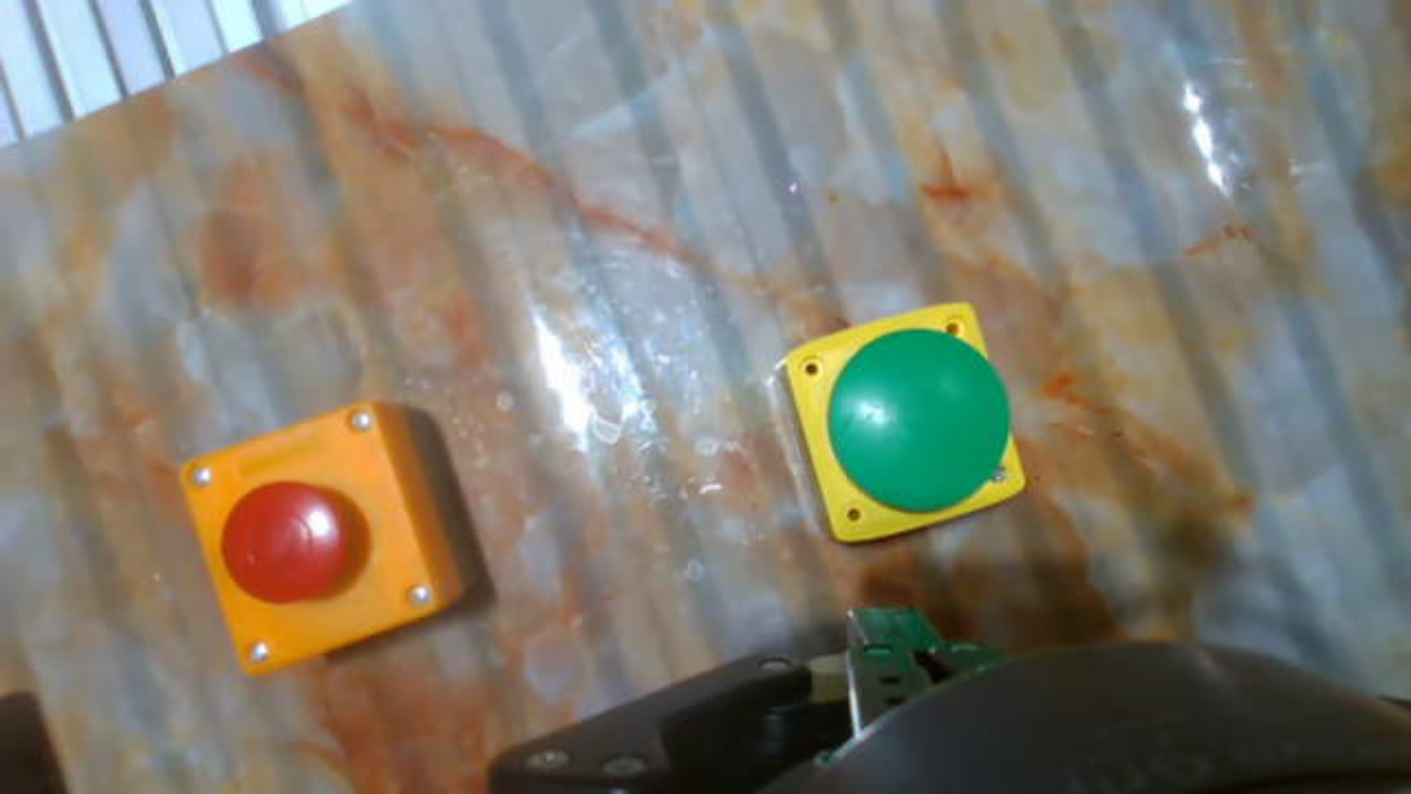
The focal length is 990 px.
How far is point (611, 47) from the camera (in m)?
0.423
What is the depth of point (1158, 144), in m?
0.421
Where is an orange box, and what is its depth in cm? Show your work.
Position in the image: (336, 464)
Edge pixels: (286, 427), (356, 639)
Size in pixels = √((356 − 286)² + (639 − 427)²) = 223 px
True size ≈ 7.8 cm
Distance = focal length × true size ÷ size in pixels = 990 × 7.8 ÷ 223 = 34.6 cm
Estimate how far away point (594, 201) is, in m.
0.420
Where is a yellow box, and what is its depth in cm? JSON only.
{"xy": [865, 519], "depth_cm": 34.9}
